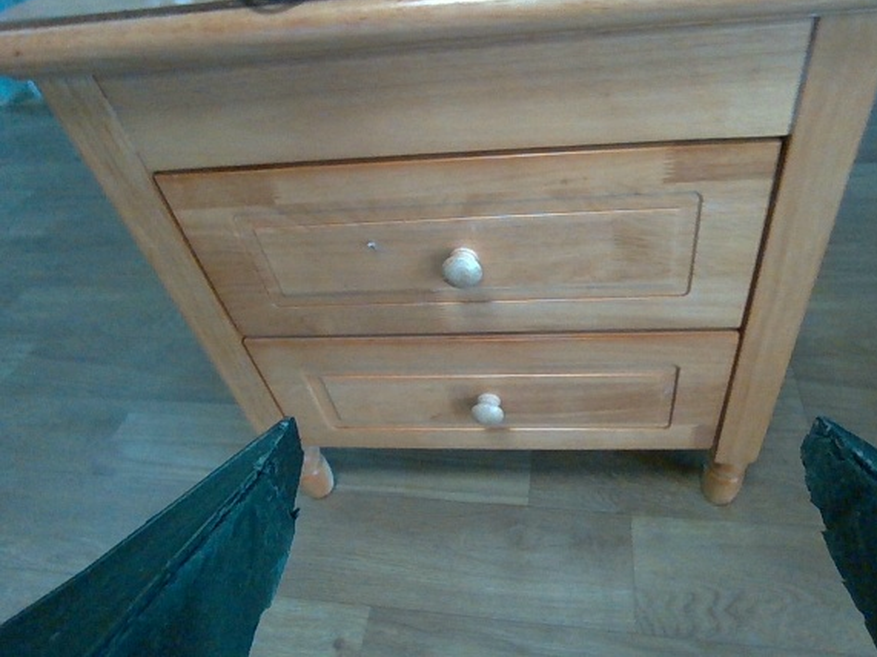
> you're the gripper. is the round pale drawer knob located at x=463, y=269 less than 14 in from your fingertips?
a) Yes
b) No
a)
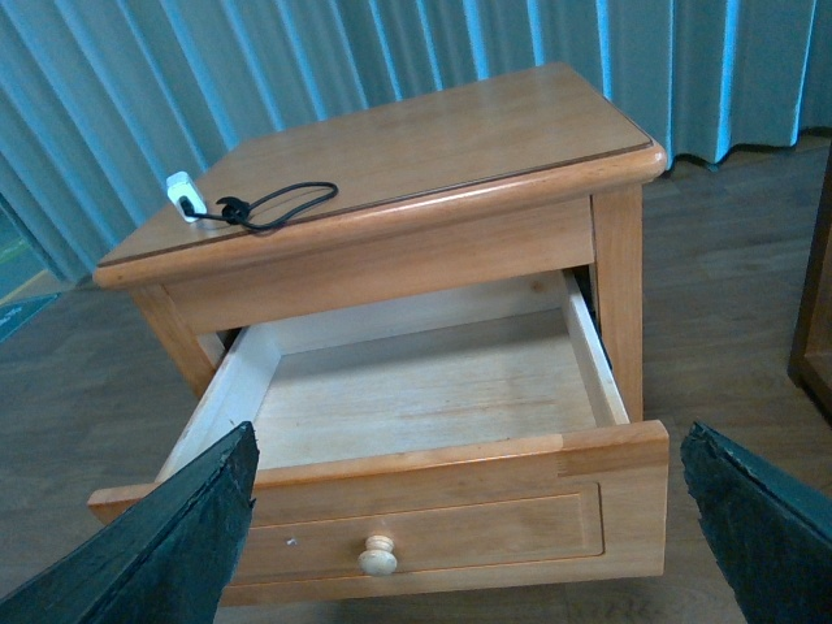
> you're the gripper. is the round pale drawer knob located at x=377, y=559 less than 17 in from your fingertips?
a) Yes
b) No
a)
